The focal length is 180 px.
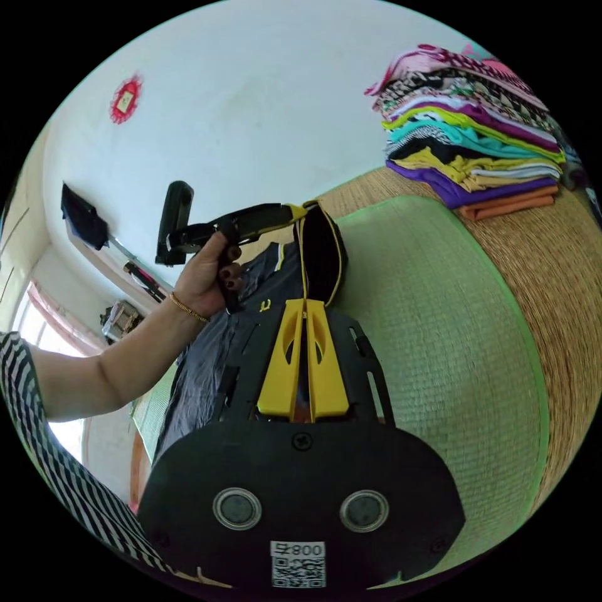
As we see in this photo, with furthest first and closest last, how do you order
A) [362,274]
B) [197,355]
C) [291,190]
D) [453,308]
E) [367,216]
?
[291,190]
[197,355]
[367,216]
[362,274]
[453,308]

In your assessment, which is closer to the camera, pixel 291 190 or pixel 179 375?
pixel 179 375

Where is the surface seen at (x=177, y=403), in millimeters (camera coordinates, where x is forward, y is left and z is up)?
(438, 418, -322)

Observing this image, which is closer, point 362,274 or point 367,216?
point 362,274

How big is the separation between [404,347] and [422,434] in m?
0.10

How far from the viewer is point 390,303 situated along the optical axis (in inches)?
9.17

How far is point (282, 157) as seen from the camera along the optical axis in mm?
571

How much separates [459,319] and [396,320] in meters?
0.08

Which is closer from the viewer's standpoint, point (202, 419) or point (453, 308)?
point (453, 308)

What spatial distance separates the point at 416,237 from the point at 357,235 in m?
0.13

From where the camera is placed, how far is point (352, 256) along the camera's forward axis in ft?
1.10

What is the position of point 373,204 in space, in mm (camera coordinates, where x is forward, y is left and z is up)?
(399, -184, 268)

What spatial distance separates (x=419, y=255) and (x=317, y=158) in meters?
0.62

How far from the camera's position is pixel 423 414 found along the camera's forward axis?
134 millimetres

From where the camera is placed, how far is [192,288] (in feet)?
0.61

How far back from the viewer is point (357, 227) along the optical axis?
14.88 inches

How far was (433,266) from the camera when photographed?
0.22m

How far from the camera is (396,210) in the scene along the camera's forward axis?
0.33 metres

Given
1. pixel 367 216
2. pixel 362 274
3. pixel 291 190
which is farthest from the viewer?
pixel 291 190

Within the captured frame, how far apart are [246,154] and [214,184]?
0.23m

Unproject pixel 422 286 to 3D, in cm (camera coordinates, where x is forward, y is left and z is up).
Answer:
(21.4, -16.7, 2.7)

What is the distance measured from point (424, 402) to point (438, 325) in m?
0.09

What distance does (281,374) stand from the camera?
0.07 m
